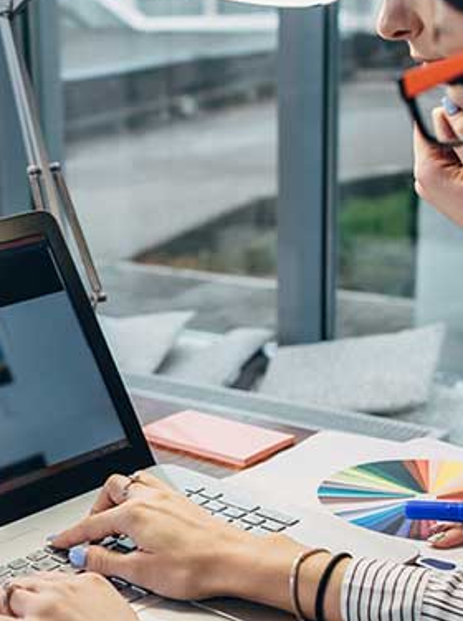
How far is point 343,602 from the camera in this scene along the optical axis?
887 mm

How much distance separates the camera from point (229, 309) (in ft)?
8.05

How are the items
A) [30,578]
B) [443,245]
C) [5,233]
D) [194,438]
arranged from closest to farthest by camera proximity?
[30,578]
[5,233]
[194,438]
[443,245]

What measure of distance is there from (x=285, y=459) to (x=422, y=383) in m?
0.88

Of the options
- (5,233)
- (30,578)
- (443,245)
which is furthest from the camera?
(443,245)

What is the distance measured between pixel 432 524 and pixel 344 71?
1.27 metres

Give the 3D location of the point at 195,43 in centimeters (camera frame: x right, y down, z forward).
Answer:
(-7, -50, 243)

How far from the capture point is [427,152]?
1245mm

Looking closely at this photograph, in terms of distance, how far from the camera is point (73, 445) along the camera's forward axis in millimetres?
1098

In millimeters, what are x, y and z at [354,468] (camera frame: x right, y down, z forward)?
(117, 150, 1209)

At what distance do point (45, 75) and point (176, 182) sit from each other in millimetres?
360

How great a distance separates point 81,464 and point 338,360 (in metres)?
1.11

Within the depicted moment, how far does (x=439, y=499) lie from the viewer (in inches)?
44.1

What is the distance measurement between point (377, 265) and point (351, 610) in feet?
4.64

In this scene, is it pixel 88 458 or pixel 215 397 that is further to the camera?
pixel 215 397

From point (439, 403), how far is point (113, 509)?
1.22 m

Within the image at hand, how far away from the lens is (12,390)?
3.47 ft

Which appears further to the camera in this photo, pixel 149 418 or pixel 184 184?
pixel 184 184

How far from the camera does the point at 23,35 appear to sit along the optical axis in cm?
259

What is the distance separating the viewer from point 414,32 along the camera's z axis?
1170 millimetres

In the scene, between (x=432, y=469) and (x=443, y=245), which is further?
(x=443, y=245)

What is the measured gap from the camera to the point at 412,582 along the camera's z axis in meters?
0.89

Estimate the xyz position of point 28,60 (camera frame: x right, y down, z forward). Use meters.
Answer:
(-0.41, -0.51, 2.61)
